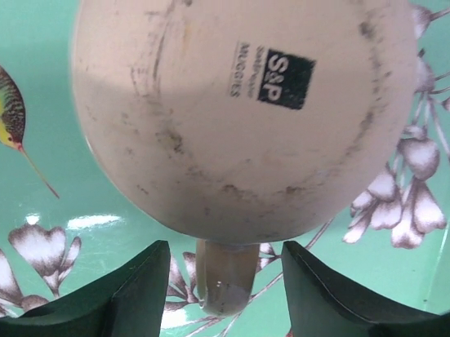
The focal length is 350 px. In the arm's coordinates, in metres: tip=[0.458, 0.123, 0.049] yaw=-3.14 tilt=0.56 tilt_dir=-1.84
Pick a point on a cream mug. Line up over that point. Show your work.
Cream mug: at (244, 97)
Spot straight below the gripper: (227, 243)
Offset right in the image ≈ -0.006 m (measured in the arm's xy plane; from this camera angle, the point appears right of the landing spot)
Offset up in the image ≈ 0.063 m
Image right, in the arm's axes = (cos(yaw), sin(yaw)) = (cos(-3.14), sin(-3.14)) = (-1.000, -0.002)
Image up, in the arm's axes = (-sin(yaw), cos(yaw)) = (0.002, -1.000)
Move = offset right × image right + offset up × image up = -0.006 × (-1.000, -0.002) + 0.063 × (0.002, -1.000) = (0.006, -0.063) m
Target = tip + move = (0.458, 0.123) + (0.006, -0.063) = (0.464, 0.060) m
Distance to move = √(0.006² + (-0.063)²) = 0.063 m
Already lined up (within 0.02 m)? 0.063 ≥ 0.02, so no
